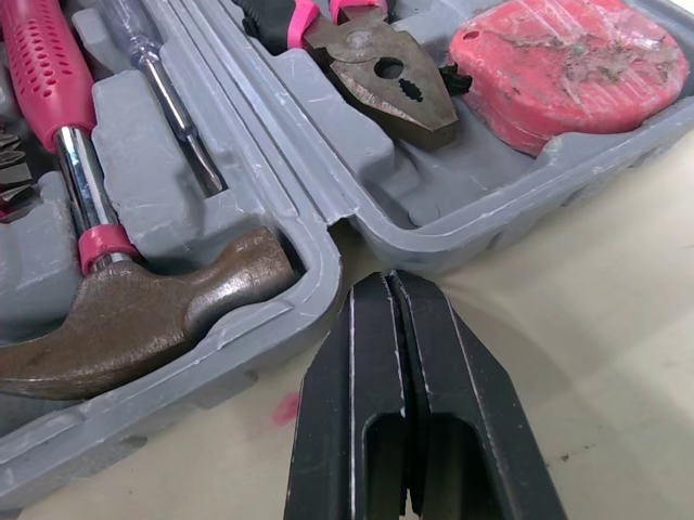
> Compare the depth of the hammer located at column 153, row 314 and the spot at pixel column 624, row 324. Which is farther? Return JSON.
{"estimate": "spot at pixel column 624, row 324"}
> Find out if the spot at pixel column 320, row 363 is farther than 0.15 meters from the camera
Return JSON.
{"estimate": false}
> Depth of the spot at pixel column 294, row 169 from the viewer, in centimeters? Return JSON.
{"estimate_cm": 10.2}
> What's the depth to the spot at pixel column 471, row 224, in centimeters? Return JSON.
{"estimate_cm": 8.9}
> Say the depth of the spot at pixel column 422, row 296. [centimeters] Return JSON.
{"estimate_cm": 8.3}
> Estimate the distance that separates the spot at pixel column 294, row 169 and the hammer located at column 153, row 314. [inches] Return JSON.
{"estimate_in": 1.8}
